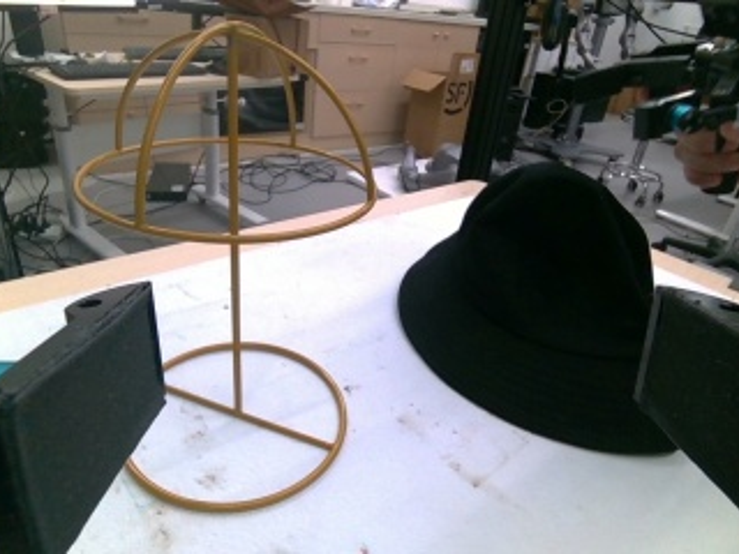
- Find the distance between the surface at (107, 199) and the camera. Tell me briefly.
- The depth of the surface at (107, 199) is 2225 mm.
- hat visible? Write 1 for yes and 0 for no.
- 1
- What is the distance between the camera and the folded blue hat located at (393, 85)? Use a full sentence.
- No folded blue hat in view, so I can't say.
- Quick one: depth of the surface at (54, 428)? Use a full sentence.
- Looking through the camera, the surface at (54, 428) is about 62 mm away.
